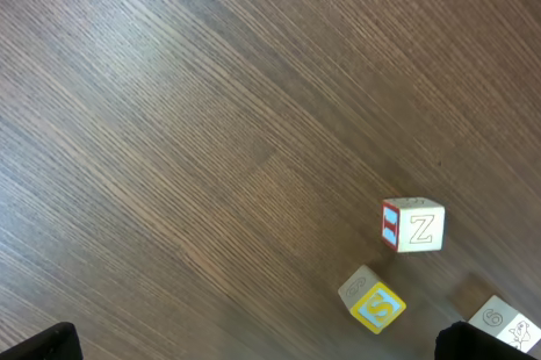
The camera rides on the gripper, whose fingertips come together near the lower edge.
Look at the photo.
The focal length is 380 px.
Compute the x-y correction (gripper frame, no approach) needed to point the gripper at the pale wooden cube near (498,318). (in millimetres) 172 millimetres to the right, 122 millimetres down
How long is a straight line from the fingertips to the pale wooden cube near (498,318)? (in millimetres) approximately 255 millimetres
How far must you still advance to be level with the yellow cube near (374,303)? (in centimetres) approximately 12.9 centimetres
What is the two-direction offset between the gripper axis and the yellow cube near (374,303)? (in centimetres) 7.3 centimetres to the right, 9.6 centimetres down
